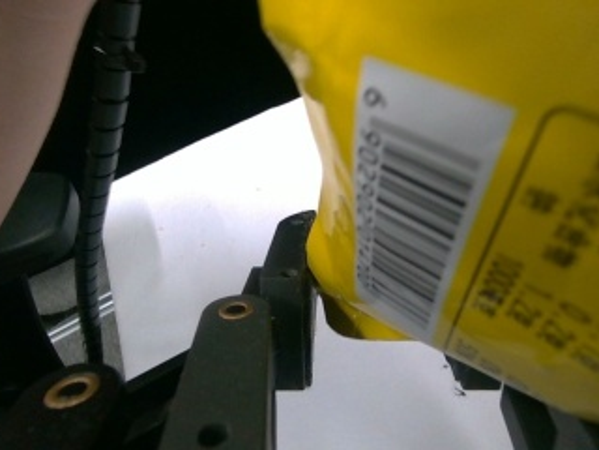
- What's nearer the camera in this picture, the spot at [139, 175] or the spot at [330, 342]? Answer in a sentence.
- That would be the spot at [330, 342].
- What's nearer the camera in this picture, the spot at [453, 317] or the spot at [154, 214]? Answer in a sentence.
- That would be the spot at [453, 317].
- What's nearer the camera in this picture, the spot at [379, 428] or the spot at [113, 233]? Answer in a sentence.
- That would be the spot at [379, 428].
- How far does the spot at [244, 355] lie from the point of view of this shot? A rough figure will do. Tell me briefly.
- About 7 cm from the camera.
